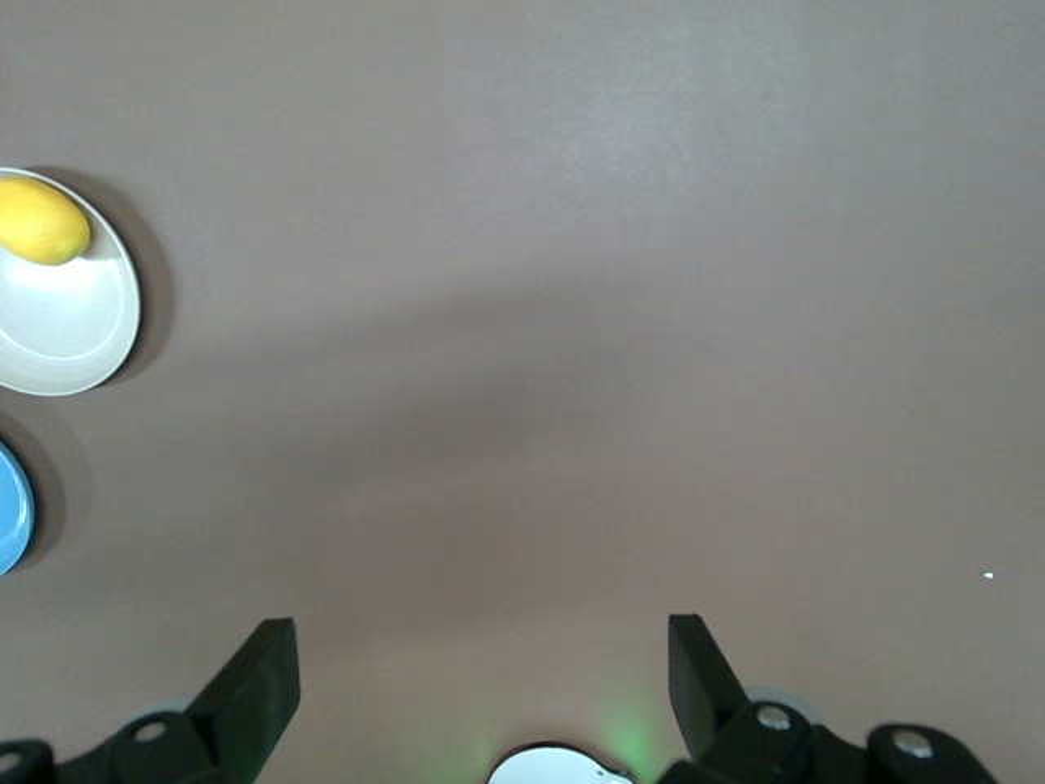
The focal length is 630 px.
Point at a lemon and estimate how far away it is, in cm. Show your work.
Position in the image: (41, 221)
Endpoints: (46, 183), (46, 265)
Size in the image = 265 - 183 = 82 px
Real size ≈ 6.5 cm
Depth = focal length × real size / size in the image = 630 × 6.5 / 82 = 49.9 cm
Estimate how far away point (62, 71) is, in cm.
52.3
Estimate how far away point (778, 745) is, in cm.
9.7
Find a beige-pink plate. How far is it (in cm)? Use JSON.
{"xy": [66, 327], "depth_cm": 57.3}
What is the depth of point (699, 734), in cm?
12.2
